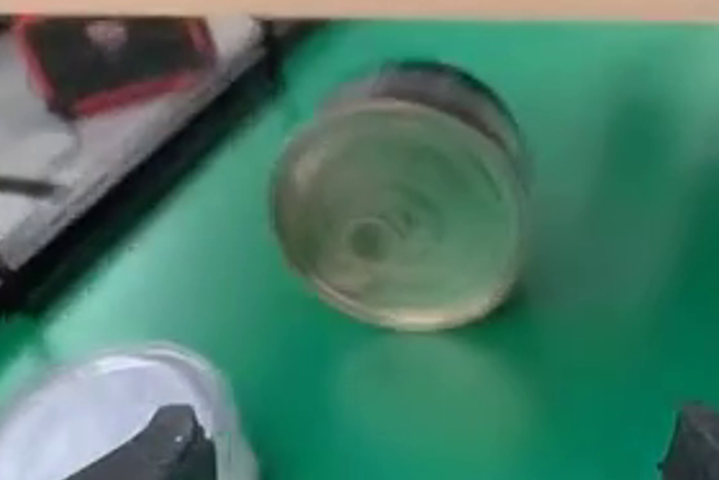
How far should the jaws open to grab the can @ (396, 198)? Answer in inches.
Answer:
approximately 3 in
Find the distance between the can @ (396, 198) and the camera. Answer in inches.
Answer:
approximately 11 in
